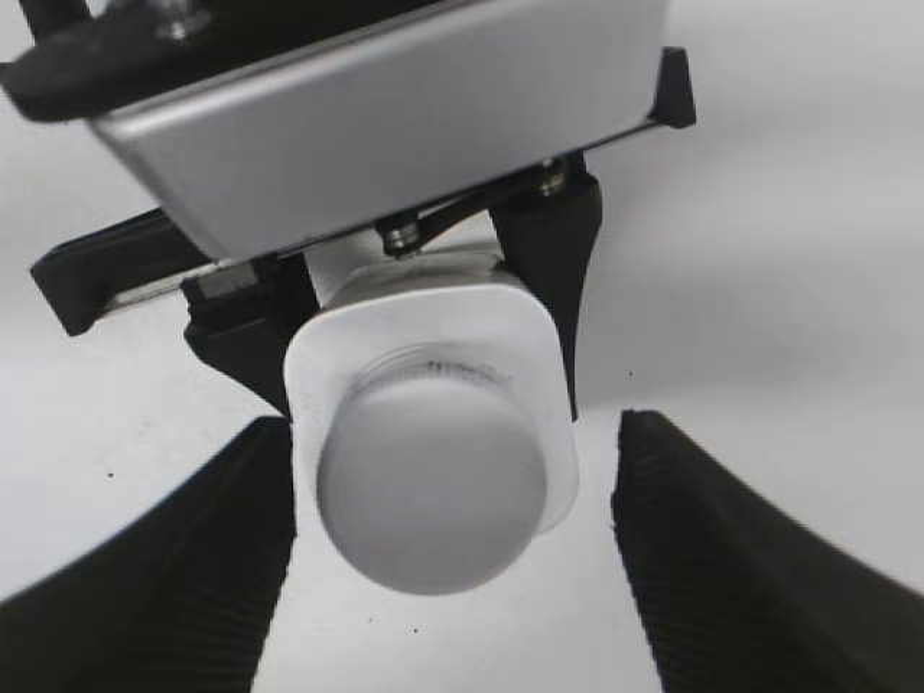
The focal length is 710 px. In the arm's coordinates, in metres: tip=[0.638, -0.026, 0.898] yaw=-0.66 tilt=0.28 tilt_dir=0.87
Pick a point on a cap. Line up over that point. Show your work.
Cap: pixel (435, 498)
Spot straight below the gripper: (458, 468)
Error right in the picture ≈ -0.004 m
Error up in the picture ≈ -0.004 m
Picture right, in the arm's axes = (cos(yaw), sin(yaw)) = (cos(-0.66), sin(-0.66)) = (0.790, -0.613)
Picture up, in the arm's axes = (-sin(yaw), cos(yaw)) = (0.613, 0.790)
Move = error right × picture right + error up × picture up = -0.004 × (0.790, -0.613) + (-0.004) × (0.613, 0.790) = (-0.006, -0.001) m
Goal = tip + move = (0.638, -0.026) + (-0.006, -0.001) = (0.632, -0.027) m
Length of the move = √((-0.006)² + (-0.001)²) = 0.006 m
Lined up already (within 0.02 m)? 0.006 < 0.02, so yes
